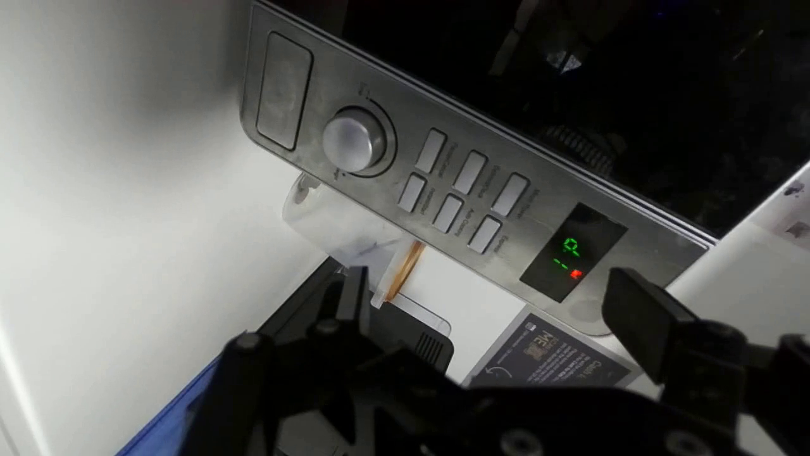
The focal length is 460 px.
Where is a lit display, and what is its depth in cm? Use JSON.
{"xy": [573, 253], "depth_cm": 21.9}
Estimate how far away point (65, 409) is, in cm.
29.1
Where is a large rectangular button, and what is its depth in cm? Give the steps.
Position in the image: (283, 90)
Endpoints: (276, 142), (291, 40)
Size in pixels = √((291 - 276)² + (142 - 40)²) = 103 px
True size ≈ 5.8 cm
Distance = focal length × true size / size in pixels = 460 × 5.8 / 103 = 25.9 cm
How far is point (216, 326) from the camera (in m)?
0.440
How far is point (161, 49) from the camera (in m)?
0.211
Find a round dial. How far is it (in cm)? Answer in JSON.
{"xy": [353, 139], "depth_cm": 22.8}
